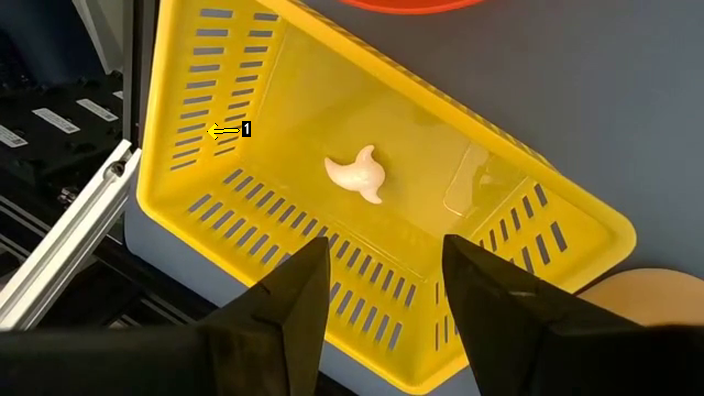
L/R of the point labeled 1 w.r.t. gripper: left
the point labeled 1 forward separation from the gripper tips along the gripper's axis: 0.067 m
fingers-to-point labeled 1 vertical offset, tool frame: up: 0.027 m
